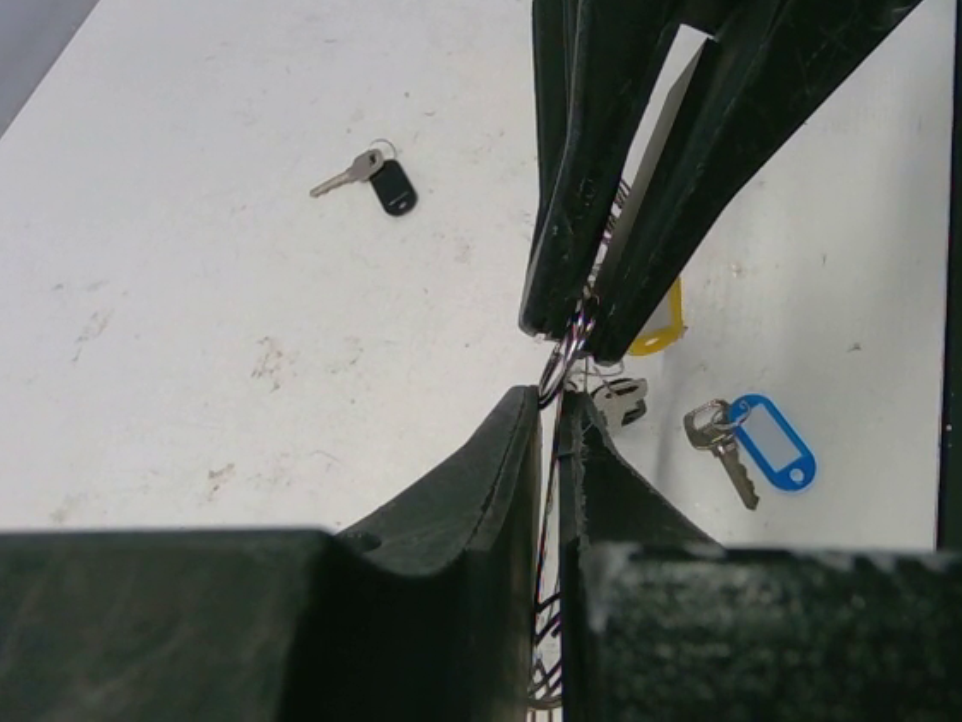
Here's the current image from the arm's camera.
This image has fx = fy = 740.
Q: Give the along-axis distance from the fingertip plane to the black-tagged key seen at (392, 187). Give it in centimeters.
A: Roughly 27.1 cm ahead of the tips.
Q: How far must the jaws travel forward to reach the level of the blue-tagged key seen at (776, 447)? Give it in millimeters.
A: Still 85 mm.
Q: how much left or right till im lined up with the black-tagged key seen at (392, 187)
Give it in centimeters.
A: About 11.3 cm to the left.
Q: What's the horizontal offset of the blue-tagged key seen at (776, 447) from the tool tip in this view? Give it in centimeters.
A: About 9.3 cm to the right.
